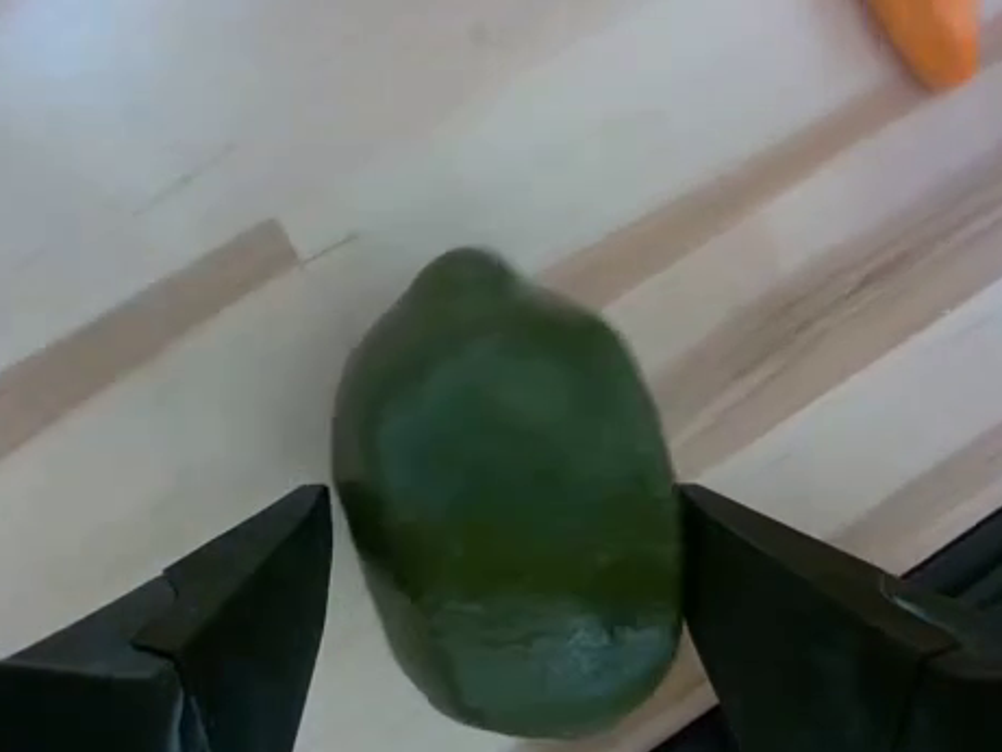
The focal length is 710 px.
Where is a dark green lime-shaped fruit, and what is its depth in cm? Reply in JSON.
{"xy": [503, 464], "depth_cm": 9.4}
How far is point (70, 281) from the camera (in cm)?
11.1
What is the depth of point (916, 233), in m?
0.147
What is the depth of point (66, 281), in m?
0.111
